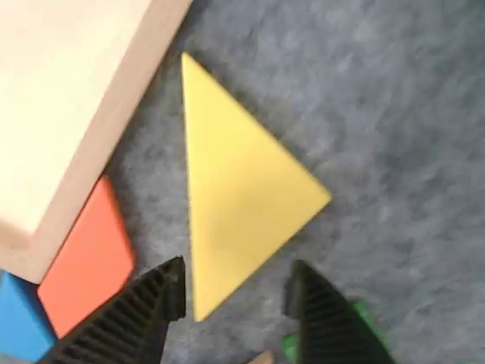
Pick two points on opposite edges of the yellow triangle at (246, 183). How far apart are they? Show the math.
Physical size ~ 4.3 cm
Endpoints: (188, 187), (316, 180)
Size in the image = sqrt((316 - 188)**2 + (187 - 180)**2) = 128 px
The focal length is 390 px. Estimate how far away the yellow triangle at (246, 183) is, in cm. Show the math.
Depth = focal length * physical size / size in the image = 390 * 4.3 / 128 = 13.1 cm
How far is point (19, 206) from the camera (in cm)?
14.2
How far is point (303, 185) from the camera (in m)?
0.135
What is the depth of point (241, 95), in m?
0.134
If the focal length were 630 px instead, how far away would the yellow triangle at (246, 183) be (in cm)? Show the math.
Depth = focal length * physical size / size in the image = 630 * 4.3 / 128 = 21.2 cm
